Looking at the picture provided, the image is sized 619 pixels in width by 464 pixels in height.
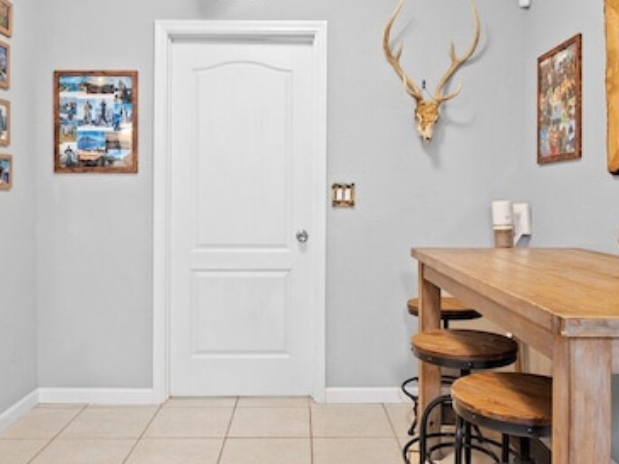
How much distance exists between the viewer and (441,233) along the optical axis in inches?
134

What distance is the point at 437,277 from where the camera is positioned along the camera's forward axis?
245cm

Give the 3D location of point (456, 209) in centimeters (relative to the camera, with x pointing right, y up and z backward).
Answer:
(84, 13, -339)

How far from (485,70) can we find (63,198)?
2504 mm

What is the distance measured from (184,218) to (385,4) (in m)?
1.68

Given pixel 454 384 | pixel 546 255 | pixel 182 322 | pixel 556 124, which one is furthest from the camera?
pixel 182 322

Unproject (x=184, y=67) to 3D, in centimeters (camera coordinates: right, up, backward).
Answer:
(-72, 95, -335)

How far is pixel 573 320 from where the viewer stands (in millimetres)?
1152

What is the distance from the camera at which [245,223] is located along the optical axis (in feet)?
11.3

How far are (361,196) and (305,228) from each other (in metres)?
0.37

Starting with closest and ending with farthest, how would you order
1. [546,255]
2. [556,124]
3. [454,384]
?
[454,384] < [546,255] < [556,124]

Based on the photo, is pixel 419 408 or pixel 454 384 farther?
pixel 419 408

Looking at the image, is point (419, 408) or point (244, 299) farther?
point (244, 299)

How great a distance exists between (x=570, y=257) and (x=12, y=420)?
2.79 m

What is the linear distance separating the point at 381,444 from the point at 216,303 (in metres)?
1.22

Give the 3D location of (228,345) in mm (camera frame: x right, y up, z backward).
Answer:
(-470, -657, -3500)

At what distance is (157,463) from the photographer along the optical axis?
2.67 m

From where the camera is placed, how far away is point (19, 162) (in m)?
3.12

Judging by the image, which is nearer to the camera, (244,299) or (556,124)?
(556,124)

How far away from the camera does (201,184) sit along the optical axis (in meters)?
3.41

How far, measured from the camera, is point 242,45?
3.35m

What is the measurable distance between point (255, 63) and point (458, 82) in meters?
1.17

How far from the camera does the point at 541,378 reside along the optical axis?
1827mm
